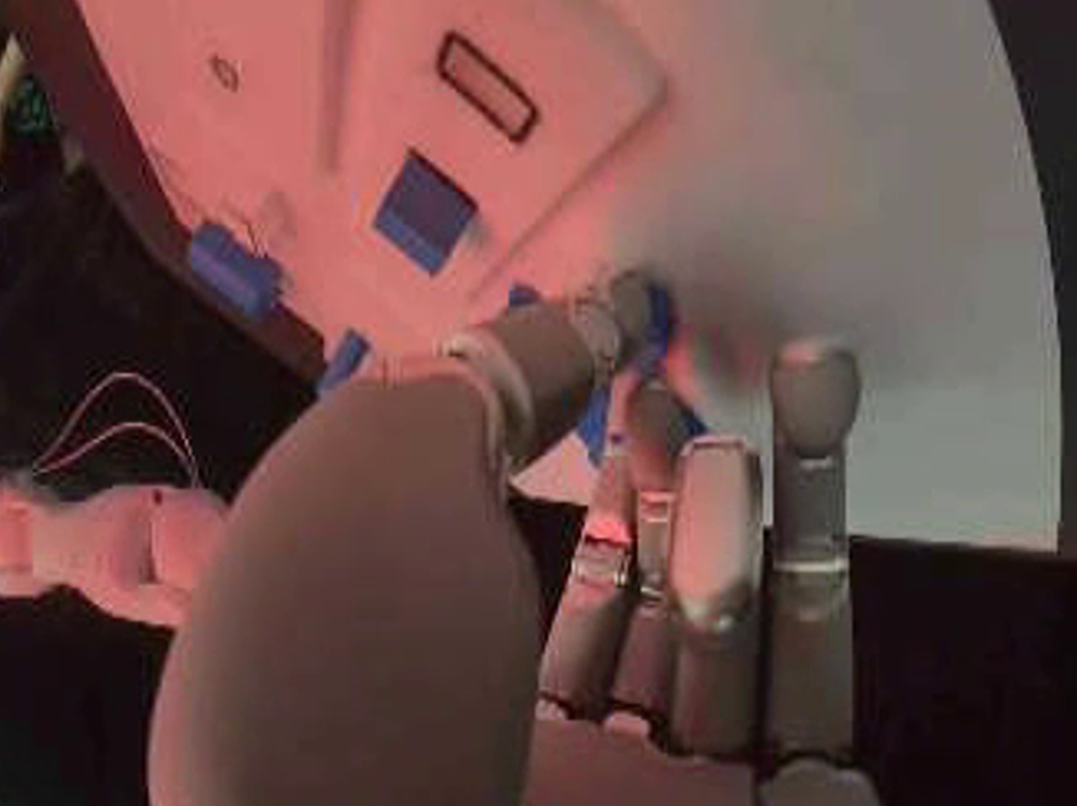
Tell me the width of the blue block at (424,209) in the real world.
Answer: about 2.0 centimeters
